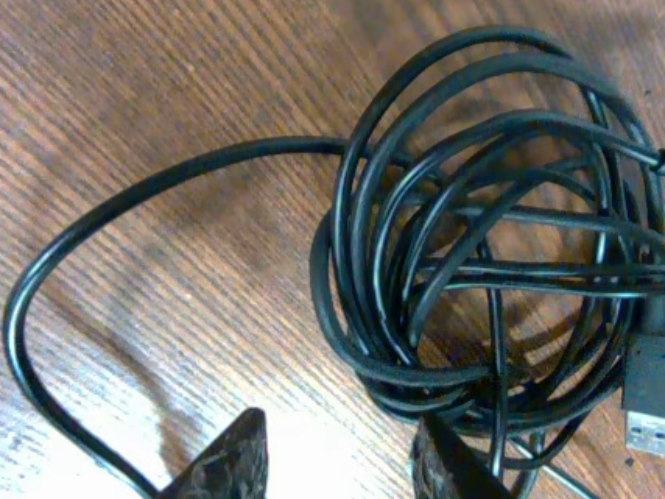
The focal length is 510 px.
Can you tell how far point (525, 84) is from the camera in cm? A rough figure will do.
12
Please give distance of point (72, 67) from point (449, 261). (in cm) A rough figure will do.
8
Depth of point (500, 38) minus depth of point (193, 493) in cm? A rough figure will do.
5
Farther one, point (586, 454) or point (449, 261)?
point (586, 454)
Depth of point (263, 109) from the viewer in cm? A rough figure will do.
11
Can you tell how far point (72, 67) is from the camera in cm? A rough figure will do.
10
